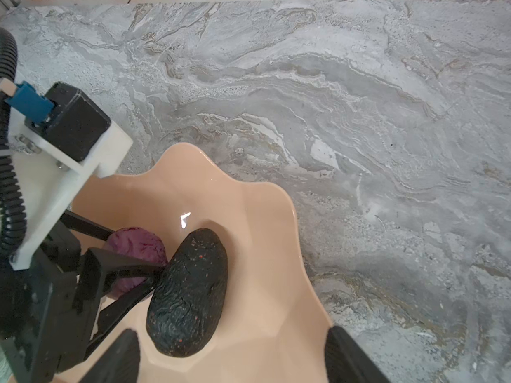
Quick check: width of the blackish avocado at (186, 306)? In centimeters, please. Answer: 5.1 cm
